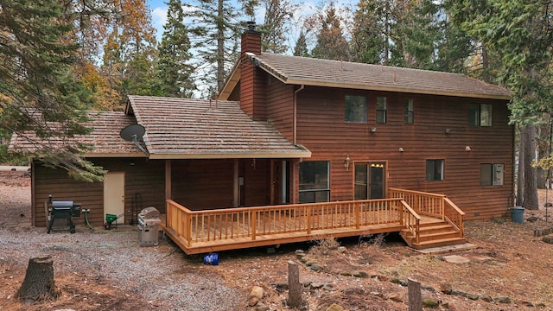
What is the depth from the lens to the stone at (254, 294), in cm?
635.9
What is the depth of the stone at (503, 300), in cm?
701.2
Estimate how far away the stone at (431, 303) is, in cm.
641.4
